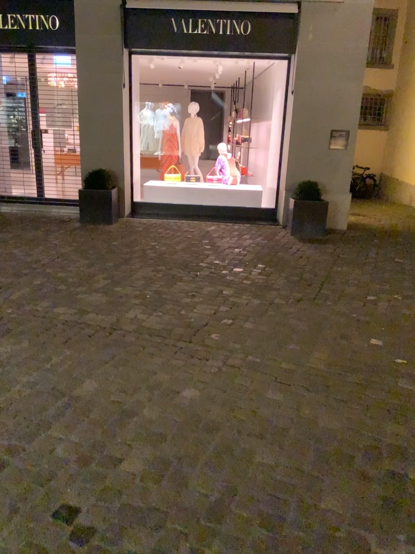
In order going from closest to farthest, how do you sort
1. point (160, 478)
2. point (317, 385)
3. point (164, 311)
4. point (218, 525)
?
point (218, 525) < point (160, 478) < point (317, 385) < point (164, 311)

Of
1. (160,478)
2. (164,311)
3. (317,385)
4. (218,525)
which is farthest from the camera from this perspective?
(164,311)

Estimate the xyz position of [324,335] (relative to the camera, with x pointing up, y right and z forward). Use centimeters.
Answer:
(-48, 87, 338)

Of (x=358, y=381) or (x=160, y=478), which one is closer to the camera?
(x=160, y=478)

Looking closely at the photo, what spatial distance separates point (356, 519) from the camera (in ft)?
5.65

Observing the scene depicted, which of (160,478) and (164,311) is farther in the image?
(164,311)

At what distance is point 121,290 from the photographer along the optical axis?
4188 millimetres

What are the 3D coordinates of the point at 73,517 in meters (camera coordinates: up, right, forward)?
(-0.90, -0.49, 1.67)

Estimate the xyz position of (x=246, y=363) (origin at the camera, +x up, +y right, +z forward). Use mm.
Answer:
(-592, 254, 2932)

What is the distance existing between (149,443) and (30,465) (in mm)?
509

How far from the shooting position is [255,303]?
3977 millimetres

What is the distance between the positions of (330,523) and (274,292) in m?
2.65

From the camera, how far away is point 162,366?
285cm

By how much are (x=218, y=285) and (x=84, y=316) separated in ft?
4.44

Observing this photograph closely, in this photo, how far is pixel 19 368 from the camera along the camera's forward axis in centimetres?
272

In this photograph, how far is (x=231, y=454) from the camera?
6.74 ft

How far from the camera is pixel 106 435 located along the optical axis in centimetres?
214

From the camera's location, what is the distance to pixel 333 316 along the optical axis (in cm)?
373

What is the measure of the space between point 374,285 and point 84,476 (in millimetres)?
3405

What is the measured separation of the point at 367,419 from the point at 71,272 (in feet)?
10.6

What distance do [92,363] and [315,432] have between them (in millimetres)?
1381

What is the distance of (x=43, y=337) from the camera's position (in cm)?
316
